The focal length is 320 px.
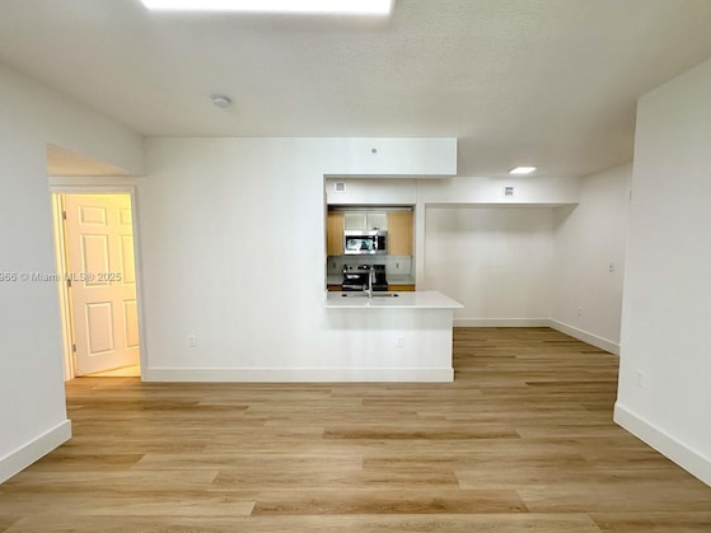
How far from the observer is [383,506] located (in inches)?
67.8

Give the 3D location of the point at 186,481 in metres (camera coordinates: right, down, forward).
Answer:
(-1.03, 1.32, 1.97)

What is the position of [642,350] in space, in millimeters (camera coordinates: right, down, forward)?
(2157, 631, 2337)

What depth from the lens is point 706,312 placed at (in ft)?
6.18

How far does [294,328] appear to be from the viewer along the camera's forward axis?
3.50 m

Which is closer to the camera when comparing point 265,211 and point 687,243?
point 687,243

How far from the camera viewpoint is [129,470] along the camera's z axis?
2.09 meters

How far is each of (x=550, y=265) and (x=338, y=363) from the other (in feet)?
15.2

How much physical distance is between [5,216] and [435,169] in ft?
10.8

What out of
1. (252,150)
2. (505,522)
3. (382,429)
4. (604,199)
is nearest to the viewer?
(505,522)

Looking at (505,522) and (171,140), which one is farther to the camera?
(171,140)

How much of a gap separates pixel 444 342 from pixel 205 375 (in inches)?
103

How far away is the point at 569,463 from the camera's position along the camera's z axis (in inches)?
80.8

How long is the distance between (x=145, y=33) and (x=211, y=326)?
2571mm

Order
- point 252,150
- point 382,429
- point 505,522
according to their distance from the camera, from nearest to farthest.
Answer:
point 505,522 → point 382,429 → point 252,150

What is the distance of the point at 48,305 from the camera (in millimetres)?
2347

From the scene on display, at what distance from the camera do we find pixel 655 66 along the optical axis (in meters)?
1.99

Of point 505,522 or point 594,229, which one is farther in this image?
point 594,229

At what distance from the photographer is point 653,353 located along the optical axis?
225 centimetres

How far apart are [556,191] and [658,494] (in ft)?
14.8

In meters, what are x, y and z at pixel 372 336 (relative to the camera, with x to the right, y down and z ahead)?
(0.19, 0.77, 3.50)

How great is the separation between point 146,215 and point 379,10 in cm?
301

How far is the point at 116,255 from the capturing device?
4010 mm
